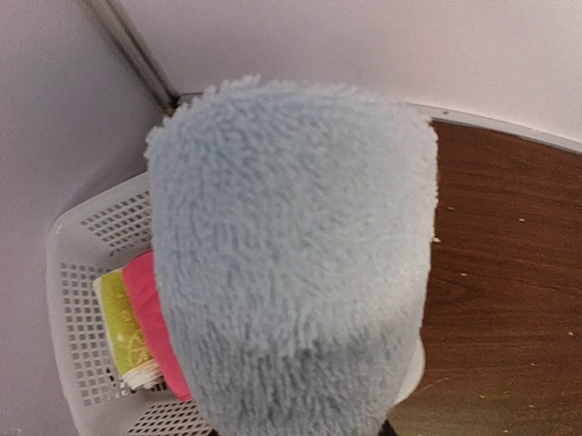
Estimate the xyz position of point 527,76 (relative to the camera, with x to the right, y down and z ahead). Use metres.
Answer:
(0.311, -0.205, 0.300)

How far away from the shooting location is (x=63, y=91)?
10.51 inches

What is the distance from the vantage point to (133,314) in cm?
28.9

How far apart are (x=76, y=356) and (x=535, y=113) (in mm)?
693

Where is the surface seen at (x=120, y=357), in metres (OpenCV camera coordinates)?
(-0.192, 0.140, 0.272)

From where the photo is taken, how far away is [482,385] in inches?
11.30

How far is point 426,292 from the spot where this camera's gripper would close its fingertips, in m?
0.276

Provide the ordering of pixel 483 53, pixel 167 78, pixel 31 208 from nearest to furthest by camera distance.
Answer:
1. pixel 31 208
2. pixel 483 53
3. pixel 167 78

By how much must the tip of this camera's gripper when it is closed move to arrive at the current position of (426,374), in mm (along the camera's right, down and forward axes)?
(144, 115, 207)

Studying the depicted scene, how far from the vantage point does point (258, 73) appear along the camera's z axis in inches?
15.81

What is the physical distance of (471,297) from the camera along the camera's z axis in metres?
0.319

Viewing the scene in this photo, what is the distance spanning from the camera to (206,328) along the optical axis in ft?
0.182

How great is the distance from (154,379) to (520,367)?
43.1 centimetres

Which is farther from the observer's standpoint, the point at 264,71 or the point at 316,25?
the point at 264,71

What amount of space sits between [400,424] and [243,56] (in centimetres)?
50.6

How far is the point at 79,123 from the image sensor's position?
30.8 centimetres

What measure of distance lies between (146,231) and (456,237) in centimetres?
37.5

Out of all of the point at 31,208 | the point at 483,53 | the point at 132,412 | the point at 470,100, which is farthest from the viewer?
the point at 470,100

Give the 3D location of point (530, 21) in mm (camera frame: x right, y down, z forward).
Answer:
(268, -238, 227)

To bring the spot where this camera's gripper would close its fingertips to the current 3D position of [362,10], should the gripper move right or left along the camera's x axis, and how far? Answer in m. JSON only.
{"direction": "right", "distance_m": 0.071}

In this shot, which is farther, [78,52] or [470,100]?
[470,100]

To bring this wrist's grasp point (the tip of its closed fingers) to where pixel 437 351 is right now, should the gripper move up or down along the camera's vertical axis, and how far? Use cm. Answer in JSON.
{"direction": "down", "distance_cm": 9.0}

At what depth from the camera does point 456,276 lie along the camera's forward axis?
1.076 ft

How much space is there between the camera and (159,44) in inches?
13.83

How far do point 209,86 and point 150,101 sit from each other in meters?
0.114

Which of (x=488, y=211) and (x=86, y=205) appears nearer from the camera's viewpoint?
(x=86, y=205)

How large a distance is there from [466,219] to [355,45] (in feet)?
0.851
